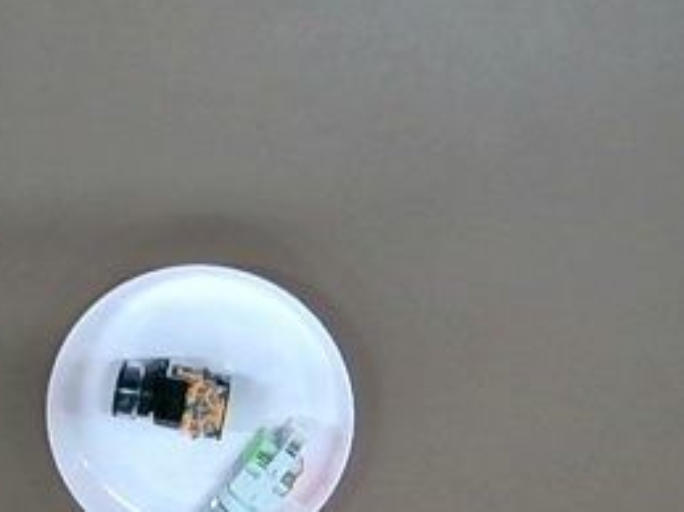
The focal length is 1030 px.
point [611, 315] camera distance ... 0.628 metres
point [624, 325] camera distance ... 0.630 metres
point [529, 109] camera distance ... 0.605 metres
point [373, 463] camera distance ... 0.639 metres
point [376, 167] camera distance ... 0.608 metres
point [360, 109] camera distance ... 0.601 metres
